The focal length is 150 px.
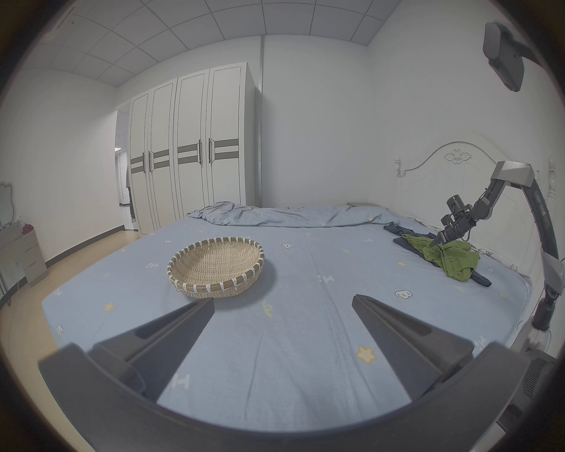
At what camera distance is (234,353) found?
208 mm

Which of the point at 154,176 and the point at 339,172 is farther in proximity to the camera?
the point at 339,172

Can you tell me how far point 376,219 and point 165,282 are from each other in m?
1.210

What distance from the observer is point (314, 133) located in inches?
66.17

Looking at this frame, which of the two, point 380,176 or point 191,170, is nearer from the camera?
point 191,170

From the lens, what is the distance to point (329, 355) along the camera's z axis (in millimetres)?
208

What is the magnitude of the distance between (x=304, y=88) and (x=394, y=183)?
5.142 feet

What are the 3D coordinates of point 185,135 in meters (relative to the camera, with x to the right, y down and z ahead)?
(-0.988, -0.914, 1.238)

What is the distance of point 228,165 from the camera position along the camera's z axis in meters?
1.339

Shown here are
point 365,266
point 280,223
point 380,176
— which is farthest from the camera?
point 380,176

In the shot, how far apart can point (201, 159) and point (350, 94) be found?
1.978m

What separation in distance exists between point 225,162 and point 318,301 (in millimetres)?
1410

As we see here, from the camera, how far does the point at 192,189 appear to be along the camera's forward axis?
55.09 inches

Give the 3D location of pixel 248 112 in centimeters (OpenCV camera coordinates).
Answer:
(-35.5, -116.5, 133.2)

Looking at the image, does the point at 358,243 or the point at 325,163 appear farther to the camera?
the point at 325,163

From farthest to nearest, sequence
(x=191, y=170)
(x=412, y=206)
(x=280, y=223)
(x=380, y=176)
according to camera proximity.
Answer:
(x=380, y=176) → (x=191, y=170) → (x=412, y=206) → (x=280, y=223)

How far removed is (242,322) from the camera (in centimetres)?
27.8

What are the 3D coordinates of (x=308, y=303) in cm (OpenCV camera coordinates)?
(6.1, 18.5, 33.6)

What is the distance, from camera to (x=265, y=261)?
1.727 feet

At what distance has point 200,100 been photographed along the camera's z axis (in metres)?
1.134

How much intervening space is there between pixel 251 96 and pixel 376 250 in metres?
1.894

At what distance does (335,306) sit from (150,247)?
818mm

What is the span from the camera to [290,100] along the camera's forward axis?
1.564 m
